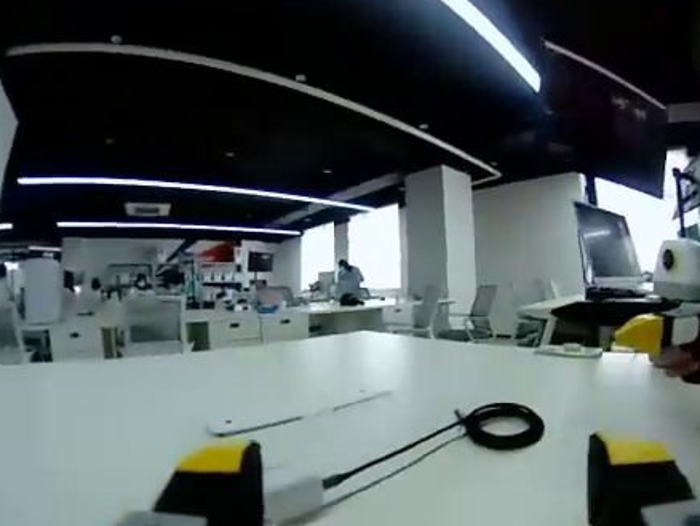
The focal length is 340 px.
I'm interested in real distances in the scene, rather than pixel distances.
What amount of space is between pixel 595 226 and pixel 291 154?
167.20 inches

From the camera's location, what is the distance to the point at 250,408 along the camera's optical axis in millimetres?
453

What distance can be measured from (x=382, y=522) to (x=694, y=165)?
200.5cm

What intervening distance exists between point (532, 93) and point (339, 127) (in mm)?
2250

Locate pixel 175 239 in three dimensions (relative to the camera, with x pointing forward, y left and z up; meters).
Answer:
(6.141, 3.555, 0.523)

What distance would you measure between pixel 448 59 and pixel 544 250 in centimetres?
315.5

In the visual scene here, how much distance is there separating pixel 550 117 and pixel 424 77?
2.633 meters

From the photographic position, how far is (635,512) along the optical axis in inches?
1.60

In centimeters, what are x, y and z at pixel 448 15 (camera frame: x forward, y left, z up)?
(205.2, -64.3, 197.3)

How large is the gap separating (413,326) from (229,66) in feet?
9.451

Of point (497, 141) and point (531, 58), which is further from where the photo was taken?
point (497, 141)

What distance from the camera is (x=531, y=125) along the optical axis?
354.7 cm

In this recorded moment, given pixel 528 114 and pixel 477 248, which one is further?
pixel 477 248

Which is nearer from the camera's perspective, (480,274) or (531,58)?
(531,58)

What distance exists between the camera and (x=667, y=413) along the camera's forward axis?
9.51 inches

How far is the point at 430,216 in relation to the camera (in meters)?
4.644

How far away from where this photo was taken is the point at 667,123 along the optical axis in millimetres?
710

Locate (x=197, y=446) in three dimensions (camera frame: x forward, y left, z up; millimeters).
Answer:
(321, 188, -203)

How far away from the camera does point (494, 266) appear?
498.0cm

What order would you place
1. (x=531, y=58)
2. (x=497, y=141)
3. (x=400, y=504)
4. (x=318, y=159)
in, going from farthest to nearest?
(x=318, y=159) → (x=497, y=141) → (x=531, y=58) → (x=400, y=504)

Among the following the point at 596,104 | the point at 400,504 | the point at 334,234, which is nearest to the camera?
the point at 400,504

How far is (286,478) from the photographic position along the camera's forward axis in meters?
0.212

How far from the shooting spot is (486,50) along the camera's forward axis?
7.870 feet
